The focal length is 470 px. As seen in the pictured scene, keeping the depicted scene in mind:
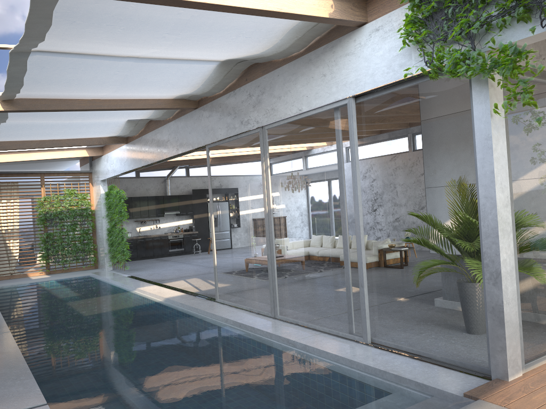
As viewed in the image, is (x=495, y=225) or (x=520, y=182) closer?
(x=495, y=225)

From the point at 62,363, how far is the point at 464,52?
527cm

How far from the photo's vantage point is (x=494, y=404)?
3.47 metres

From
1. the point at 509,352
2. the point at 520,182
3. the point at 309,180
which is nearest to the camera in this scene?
the point at 509,352

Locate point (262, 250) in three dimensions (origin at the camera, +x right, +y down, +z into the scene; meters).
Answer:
(-0.16, 0.67, 6.91)

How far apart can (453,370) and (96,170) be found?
1279 cm

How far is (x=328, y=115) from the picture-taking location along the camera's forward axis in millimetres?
5549

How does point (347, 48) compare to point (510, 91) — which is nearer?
point (510, 91)

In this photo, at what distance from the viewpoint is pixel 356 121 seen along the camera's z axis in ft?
17.3

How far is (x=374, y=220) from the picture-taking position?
16.8 feet

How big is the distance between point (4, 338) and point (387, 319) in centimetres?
514

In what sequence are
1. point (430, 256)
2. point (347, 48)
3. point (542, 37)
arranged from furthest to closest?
point (347, 48) → point (430, 256) → point (542, 37)

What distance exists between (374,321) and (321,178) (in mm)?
1769

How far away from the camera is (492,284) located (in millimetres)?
3924

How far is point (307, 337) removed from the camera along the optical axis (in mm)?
5618

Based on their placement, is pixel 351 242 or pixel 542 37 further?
pixel 351 242

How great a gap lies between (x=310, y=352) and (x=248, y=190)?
2778mm

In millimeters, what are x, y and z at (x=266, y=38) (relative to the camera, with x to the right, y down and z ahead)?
(-70, -1898, 5403)

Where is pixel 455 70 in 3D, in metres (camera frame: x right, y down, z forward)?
(1.53, -1.13, 3.99)

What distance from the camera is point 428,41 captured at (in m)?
4.19

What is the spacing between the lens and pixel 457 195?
427 cm

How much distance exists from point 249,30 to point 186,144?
162 inches

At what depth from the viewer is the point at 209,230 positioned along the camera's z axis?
1886cm
